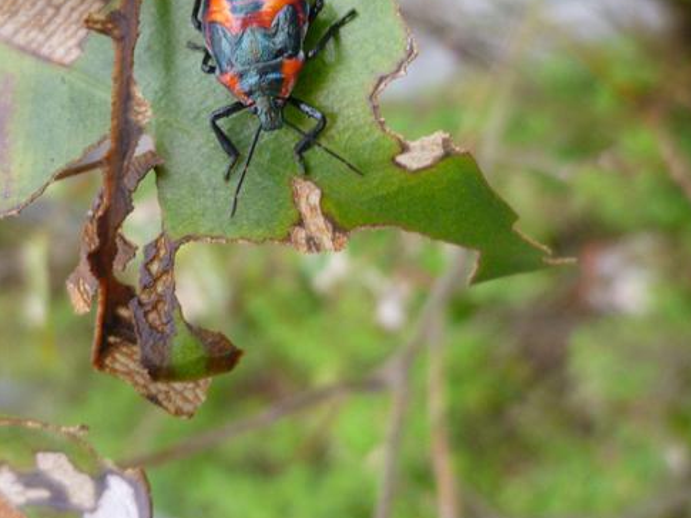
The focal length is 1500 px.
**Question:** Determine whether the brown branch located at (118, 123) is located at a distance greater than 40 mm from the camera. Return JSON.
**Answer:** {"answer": true}

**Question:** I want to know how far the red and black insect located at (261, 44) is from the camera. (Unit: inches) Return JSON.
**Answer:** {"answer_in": 4.2}

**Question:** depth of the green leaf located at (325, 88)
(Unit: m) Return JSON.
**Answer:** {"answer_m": 0.094}

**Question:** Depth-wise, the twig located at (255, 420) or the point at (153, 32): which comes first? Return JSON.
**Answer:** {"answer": "point at (153, 32)"}

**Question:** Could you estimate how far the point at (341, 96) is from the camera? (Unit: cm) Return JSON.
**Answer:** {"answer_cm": 9.3}

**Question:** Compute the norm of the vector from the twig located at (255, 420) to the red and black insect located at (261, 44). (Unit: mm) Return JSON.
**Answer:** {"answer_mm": 33}

